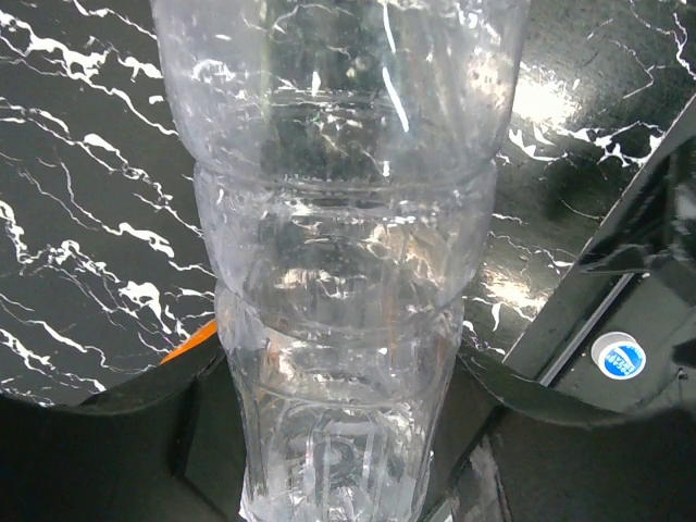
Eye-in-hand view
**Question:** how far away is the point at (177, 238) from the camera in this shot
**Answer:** 349 mm

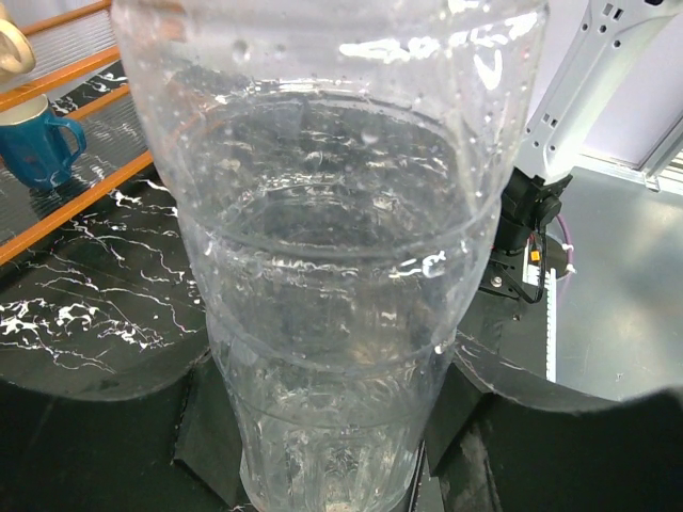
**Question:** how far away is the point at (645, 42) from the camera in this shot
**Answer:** 355 mm

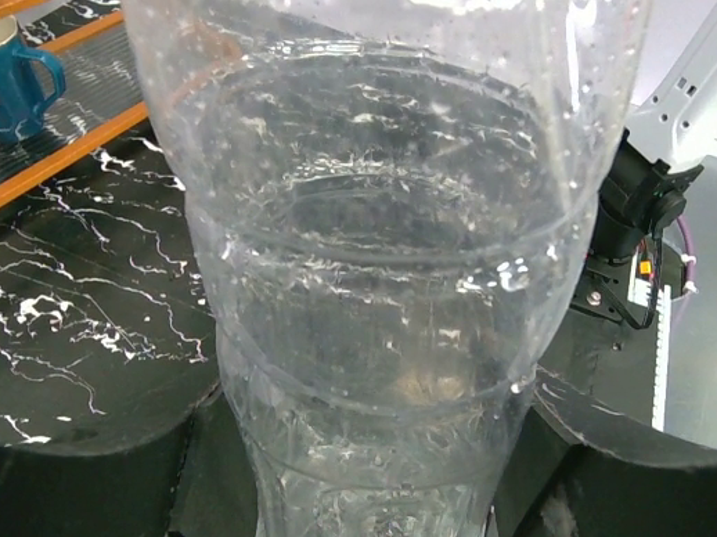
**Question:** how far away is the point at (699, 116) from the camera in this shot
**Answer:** 411 mm

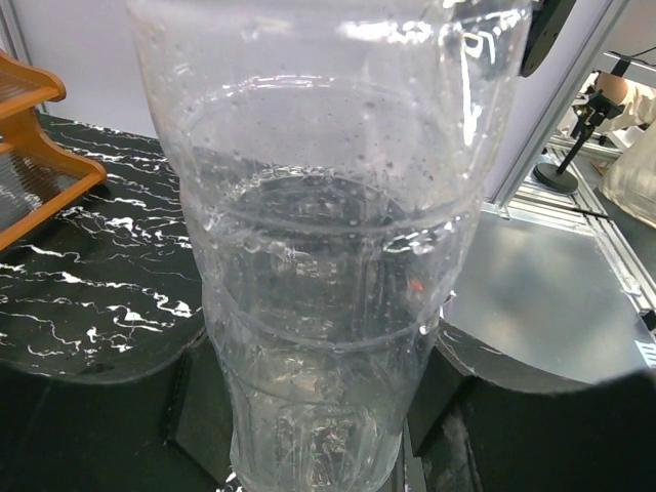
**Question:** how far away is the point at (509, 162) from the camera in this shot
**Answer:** 822 mm

